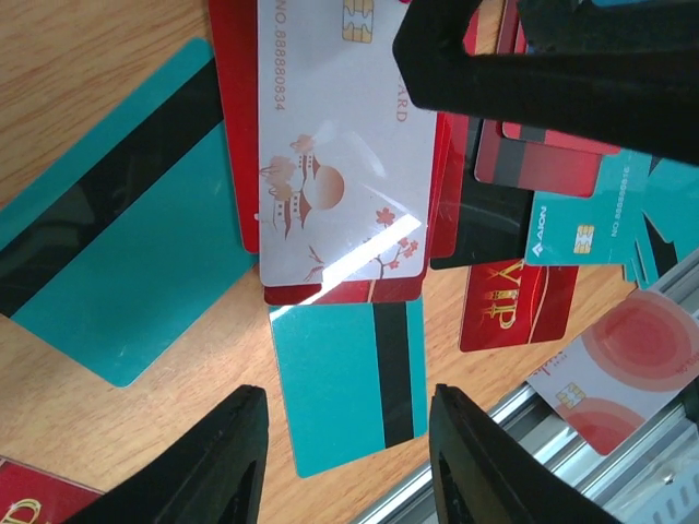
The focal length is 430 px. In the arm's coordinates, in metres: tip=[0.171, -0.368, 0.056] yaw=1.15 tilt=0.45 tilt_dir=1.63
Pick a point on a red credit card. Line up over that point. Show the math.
Red credit card: at (389, 289)
Going straight down, the gripper lands at: (294, 331)
Error right in the picture ~ 0.032 m
Error up in the picture ~ 0.011 m
Picture right, in the arm's axes = (cos(yaw), sin(yaw)) = (cos(1.15), sin(1.15)) = (0.408, 0.913)
Picture up, in the arm's axes = (-sin(yaw), cos(yaw)) = (-0.913, 0.408)
Move = error right * picture right + error up * picture up = 0.032 * (0.408, 0.913) + 0.011 * (-0.913, 0.408) = (0.003, 0.034) m
New position = tip + move = (0.171, -0.368) + (0.003, 0.034) = (0.174, -0.334) m
Length of the move = sqrt(0.003**2 + 0.034**2) = 0.034 m
Lined up already (within 0.02 m)? 0.034 >= 0.02, so no
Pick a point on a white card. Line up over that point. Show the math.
White card: at (347, 146)
Going straight down, the gripper lands at: (294, 331)
Error right in the picture ~ 0.016 m
Error up in the picture ~ 0.057 m
Picture right, in the arm's axes = (cos(yaw), sin(yaw)) = (cos(1.15), sin(1.15)) = (0.408, 0.913)
Picture up, in the arm's axes = (-sin(yaw), cos(yaw)) = (-0.913, 0.408)
Move = error right * picture right + error up * picture up = 0.016 * (0.408, 0.913) + 0.057 * (-0.913, 0.408) = (-0.046, 0.038) m
New position = tip + move = (0.171, -0.368) + (-0.046, 0.038) = (0.125, -0.330) m
Length of the move = sqrt((-0.046)**2 + 0.038**2) = 0.060 m
Lined up already (within 0.02 m)? 0.060 >= 0.02, so no
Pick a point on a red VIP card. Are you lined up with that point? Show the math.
Red VIP card: at (518, 302)
Going straight down, the gripper lands at: (294, 331)
Error right in the picture ~ 0.091 m
Error up in the picture ~ -0.002 m
Picture right, in the arm's axes = (cos(yaw), sin(yaw)) = (cos(1.15), sin(1.15)) = (0.408, 0.913)
Picture up, in the arm's axes = (-sin(yaw), cos(yaw)) = (-0.913, 0.408)
Move = error right * picture right + error up * picture up = 0.091 * (0.408, 0.913) + (-0.002) * (-0.913, 0.408) = (0.039, 0.082) m
New position = tip + move = (0.171, -0.368) + (0.039, 0.082) = (0.210, -0.286) m
Length of the move = sqrt(0.039**2 + 0.082**2) = 0.091 m
Lined up (within 0.02 m)? 0.091 >= 0.02, so no
